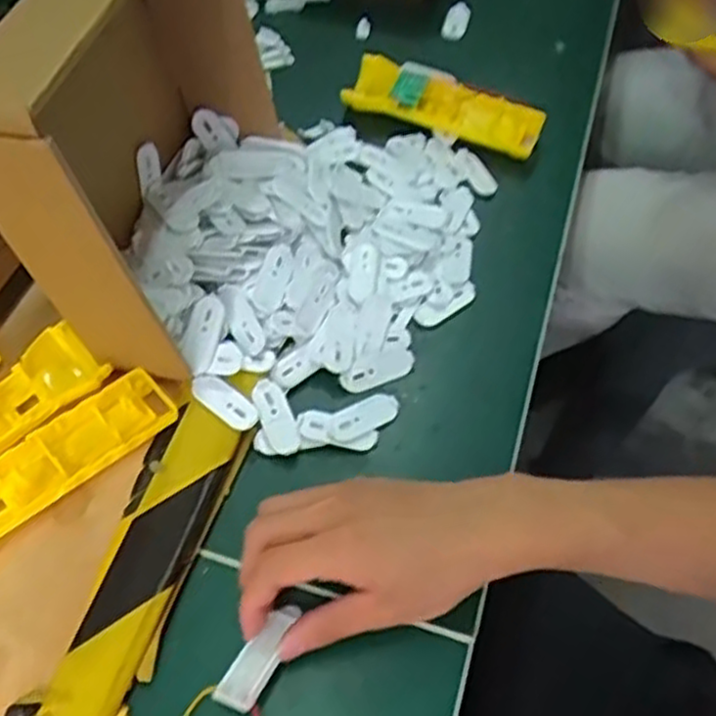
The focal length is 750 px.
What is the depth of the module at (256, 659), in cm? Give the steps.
Endpoints: (290, 605), (228, 708)
True size ≈ 6.2 cm
Apparent size = √((290 - 228)² + (708 - 605)²) = 120 px
Depth = focal length × true size / apparent size = 750 × 6.2 / 120 = 38.8 cm
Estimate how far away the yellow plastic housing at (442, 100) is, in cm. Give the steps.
Endpoints: (356, 79), (538, 139)
True size ≈ 15.2 cm
Apparent size = √((538 - 356)² + (139 - 79)²) = 192 px
Depth = focal length × true size / apparent size = 750 × 15.2 / 192 = 59.4 cm
